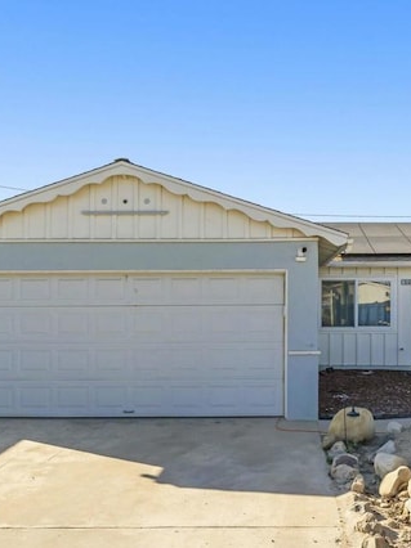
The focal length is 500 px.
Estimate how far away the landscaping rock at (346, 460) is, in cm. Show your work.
Endpoints: (330, 459), (359, 461)
Real size ≈ 31.7 cm
Apparent size = sqrt((359 - 330)^2 + (461 - 459)^2) = 29 px
Distance = focal length * real size / apparent size = 500 * 31.7 / 29 = 546.6 cm
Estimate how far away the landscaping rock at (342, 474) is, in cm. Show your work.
Endpoints: (329, 473), (358, 473)
Real size ≈ 29.8 cm
Apparent size = 358 - 329 = 29 px
Distance = focal length * real size / apparent size = 500 * 29.8 / 29 = 513.8 cm
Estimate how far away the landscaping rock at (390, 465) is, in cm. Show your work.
Endpoints: (373, 463), (407, 463)
Real size ≈ 36.1 cm
Apparent size = 407 - 373 = 34 px
Distance = focal length * real size / apparent size = 500 * 36.1 / 34 = 530.9 cm
